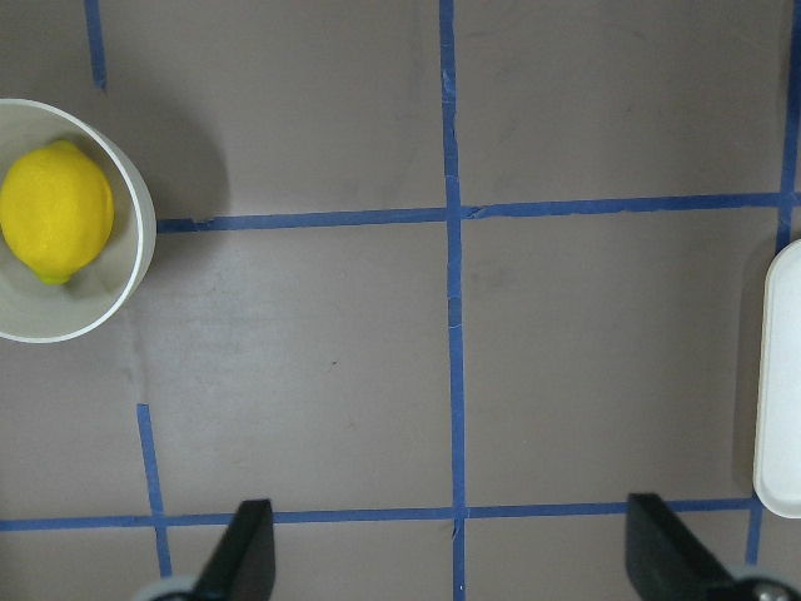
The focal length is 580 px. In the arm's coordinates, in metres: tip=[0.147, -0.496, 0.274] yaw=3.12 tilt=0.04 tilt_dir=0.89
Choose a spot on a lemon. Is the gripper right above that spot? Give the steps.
Lemon: pixel (56, 210)
Going straight down, the gripper lands at: (428, 325)
Gap right in the image ≈ -0.232 m
Gap up in the image ≈ 0.088 m
Image right, in the arm's axes = (cos(yaw), sin(yaw)) = (cos(3.12), sin(3.12)) = (-1.000, 0.022)
Image up, in the arm's axes = (-sin(yaw), cos(yaw)) = (-0.022, -1.000)
Move = gap right * image right + gap up * image up = -0.232 * (-1.000, 0.022) + 0.088 * (-0.022, -1.000) = (0.230, -0.093) m
Target = tip + move = (0.147, -0.496) + (0.230, -0.093) = (0.377, -0.589) m
Distance to move = sqrt(0.230^2 + (-0.093)^2) = 0.248 m
Lined up (within 0.02 m)? 0.248 >= 0.02, so no
